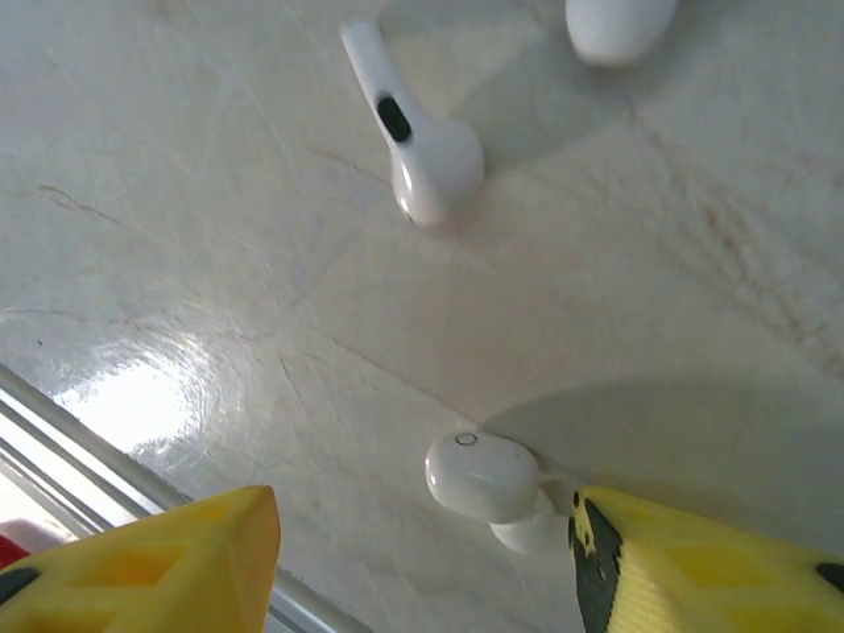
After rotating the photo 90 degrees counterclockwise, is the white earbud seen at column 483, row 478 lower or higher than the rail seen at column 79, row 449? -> higher
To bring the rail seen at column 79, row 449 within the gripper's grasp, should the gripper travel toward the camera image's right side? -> no
